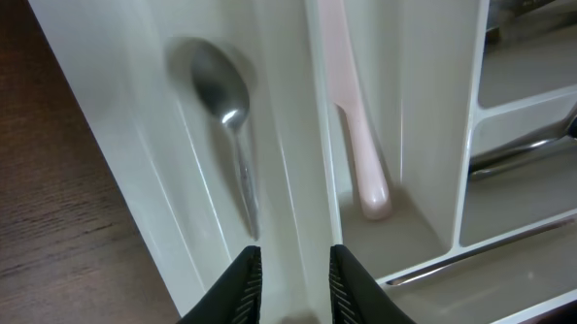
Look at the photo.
- Poking the spoon seen at 220,86 so it drifts toward the utensil seen at 343,85: right or left side, as the camera sees it?
(A) left
(B) right
- A
- Which side of the spoon seen at 220,86, left or right as the camera sees it, would you poke so that it slides closer to the utensil seen at 343,85?
(A) left
(B) right
- A
